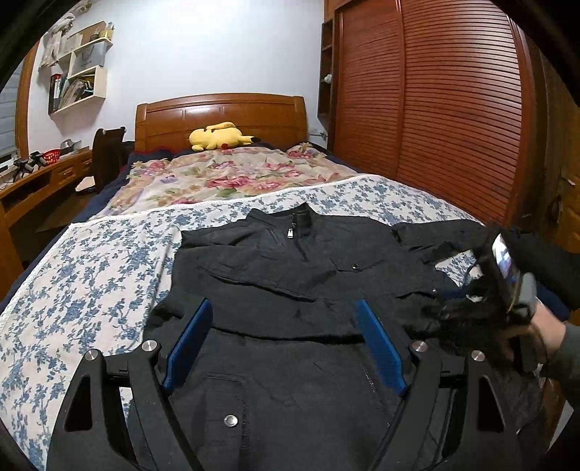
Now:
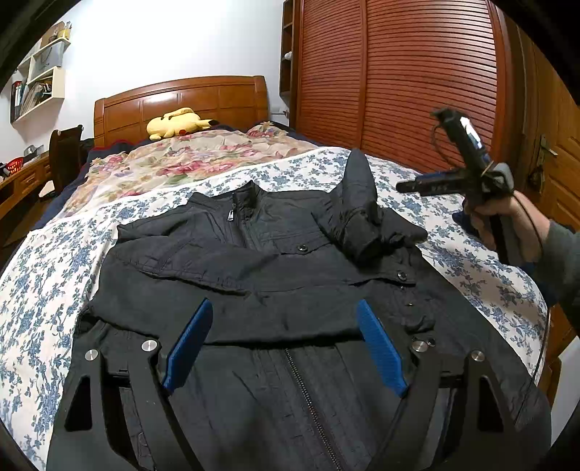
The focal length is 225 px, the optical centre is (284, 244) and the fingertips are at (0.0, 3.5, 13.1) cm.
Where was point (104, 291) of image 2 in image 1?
[179, 290]
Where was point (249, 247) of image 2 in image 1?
[311, 262]
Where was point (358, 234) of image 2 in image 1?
[406, 257]
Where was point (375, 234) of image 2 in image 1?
[415, 257]
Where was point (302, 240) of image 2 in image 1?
[354, 260]
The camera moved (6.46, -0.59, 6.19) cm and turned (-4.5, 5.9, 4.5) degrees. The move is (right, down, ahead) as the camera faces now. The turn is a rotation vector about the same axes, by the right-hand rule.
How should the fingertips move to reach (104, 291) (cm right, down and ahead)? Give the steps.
In image 1: (179, 290)
Lens distortion: too large to triangulate
Depth ~ 22.9 cm
Right of the camera ~ -24.8 cm
Down from the camera ~ 6.4 cm
Offset = (right, down, depth) - fingertips = (-24.8, 6.4, 22.9) - (0.0, 3.5, 13.1) = (-24.8, 2.9, 9.8) cm
Is that point where the fingertips would close? no
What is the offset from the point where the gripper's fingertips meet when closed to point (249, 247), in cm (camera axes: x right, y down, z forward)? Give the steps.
In image 1: (311, 262)
Lens distortion: small
Corrected for the turn = (311, 262) rotated by (4.5, -5.9, -4.5) degrees = (288, 243)
Shift in x = 288 - 249 = 39 px
Pixels from centre = 288 - 284 = 4 px
Depth = (focal length * move right - pixels from centre * move ahead) / shift = (225 * 6.46 - 4 * 6.19) / 39 = (1453.5 - 24.76) / 39 = 1428.74 / 39 = 36.6 cm
Right of the camera = (x - centre x) * depth / focal length = (249 - 284) * 36.6 / 225 = -5.7 cm
Down from the camera = (y - centre y) * depth / focal length = (247 - 244) * 36.6 / 225 = 0.5 cm
Offset = (right, down, depth) - fingertips = (-5.7, 0.5, 36.6) - (0.0, 3.5, 13.1) = (-5.7, -3.0, 23.5) cm
Is that point where the fingertips would close? no
